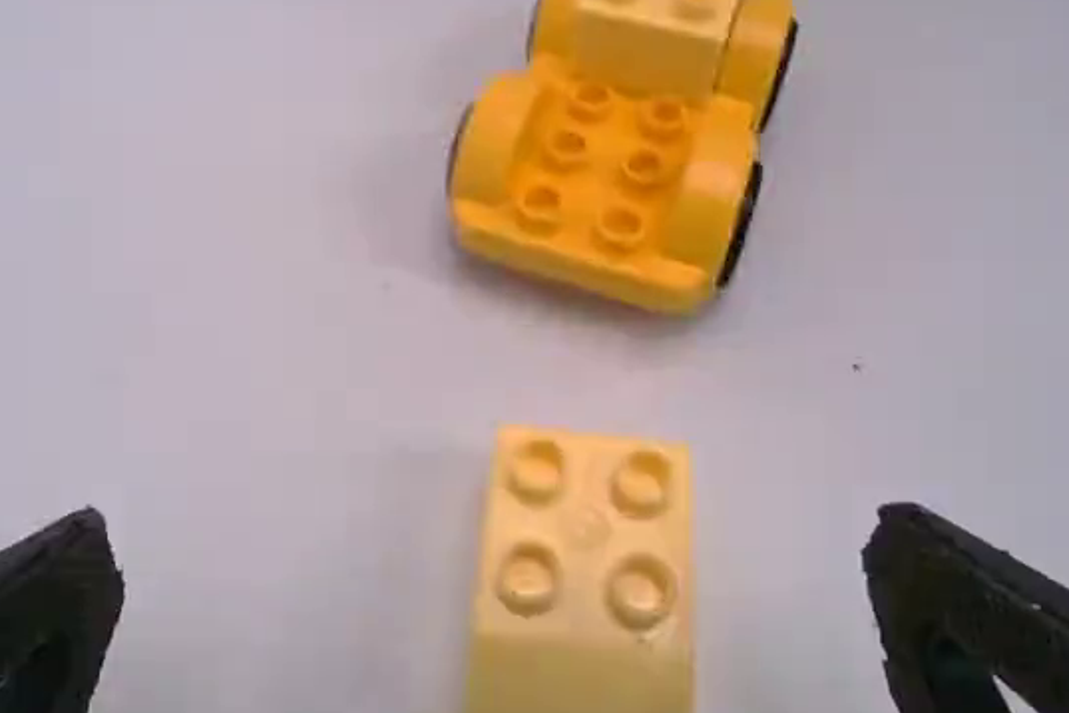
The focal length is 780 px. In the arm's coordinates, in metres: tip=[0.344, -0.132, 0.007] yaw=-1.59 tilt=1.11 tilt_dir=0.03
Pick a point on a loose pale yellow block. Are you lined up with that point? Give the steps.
Loose pale yellow block: at (584, 660)
Spot straight below the gripper: (508, 596)
Error right in the image ≈ 0.010 m
Error up in the image ≈ -0.008 m
Image right, in the arm's axes = (cos(yaw), sin(yaw)) = (cos(-1.59), sin(-1.59)) = (-0.019, -1.000)
Image up, in the arm's axes = (-sin(yaw), cos(yaw)) = (1.000, -0.019)
Move = error right × image right + error up × image up = 0.010 × (-0.019, -1.000) + (-0.008) × (1.000, -0.019) = (-0.008, -0.010) m
Goal = tip + move = (0.344, -0.132) + (-0.008, -0.010) = (0.336, -0.142) m
Length of the move = √((-0.008)² + (-0.010)²) = 0.013 m
Lined up (within 0.02 m)? 0.013 < 0.02, so yes
